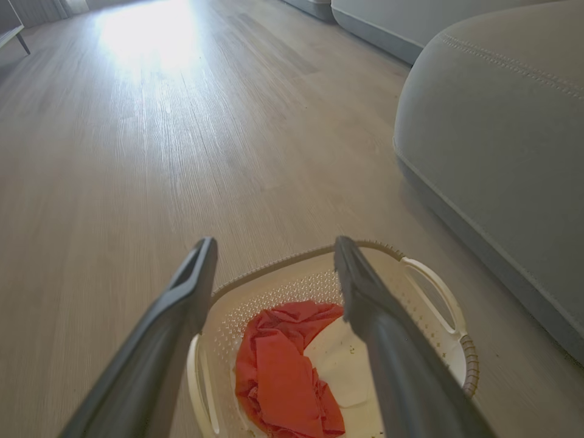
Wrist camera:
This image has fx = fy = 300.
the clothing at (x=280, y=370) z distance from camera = 39.4 cm
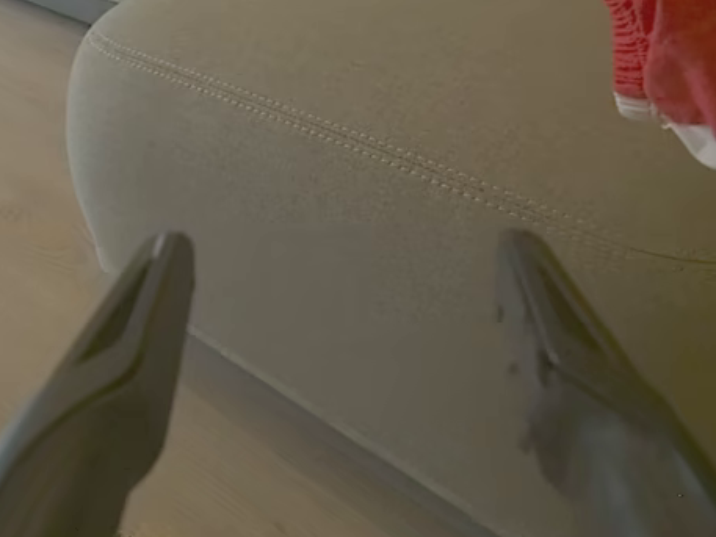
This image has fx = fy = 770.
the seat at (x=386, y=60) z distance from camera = 46.0 cm
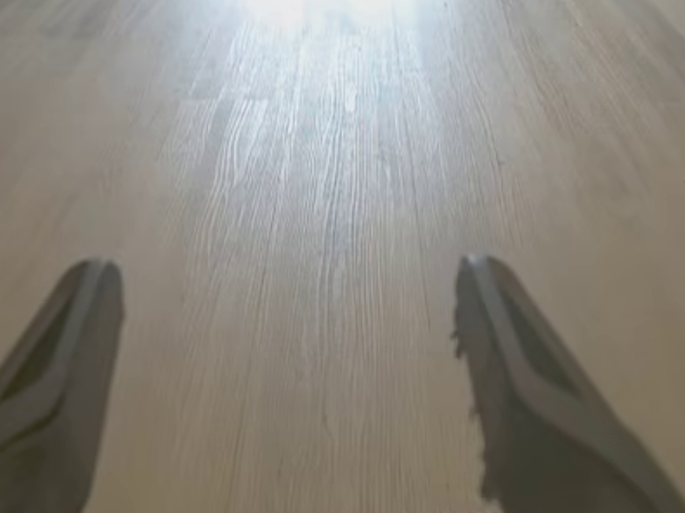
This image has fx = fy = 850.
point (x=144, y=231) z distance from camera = 105.4 cm
